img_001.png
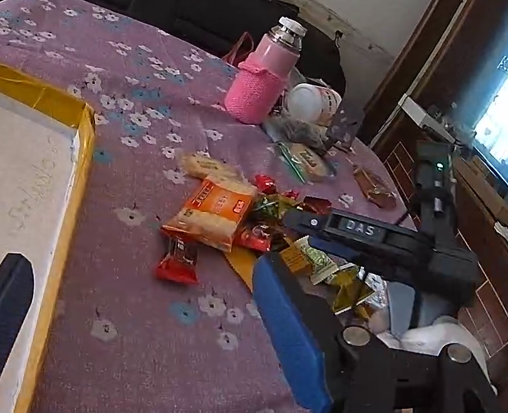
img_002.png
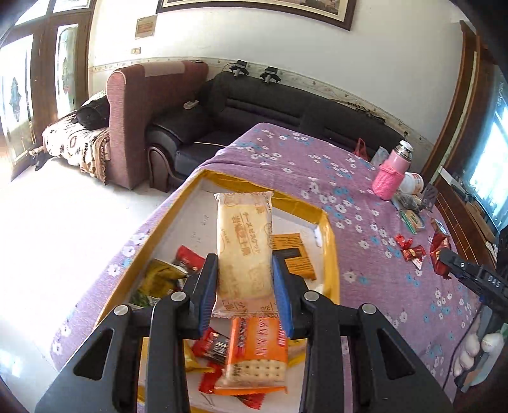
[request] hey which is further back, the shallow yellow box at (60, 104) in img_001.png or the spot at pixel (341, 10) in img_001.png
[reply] the spot at pixel (341, 10) in img_001.png
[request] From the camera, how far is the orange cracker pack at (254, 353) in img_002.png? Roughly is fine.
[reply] 5 inches
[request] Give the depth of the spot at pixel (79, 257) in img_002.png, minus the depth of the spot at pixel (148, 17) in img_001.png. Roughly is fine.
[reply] -21 inches
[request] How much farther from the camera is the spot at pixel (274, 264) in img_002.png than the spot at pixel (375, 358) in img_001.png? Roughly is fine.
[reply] 1 inch
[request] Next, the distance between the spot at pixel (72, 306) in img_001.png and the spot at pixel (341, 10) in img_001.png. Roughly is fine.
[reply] 78 inches
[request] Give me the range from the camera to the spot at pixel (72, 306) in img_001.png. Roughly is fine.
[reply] 9 inches
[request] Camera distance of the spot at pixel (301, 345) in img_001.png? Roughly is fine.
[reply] 4 inches
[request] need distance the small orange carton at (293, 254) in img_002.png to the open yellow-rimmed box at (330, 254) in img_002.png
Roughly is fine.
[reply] 2 inches
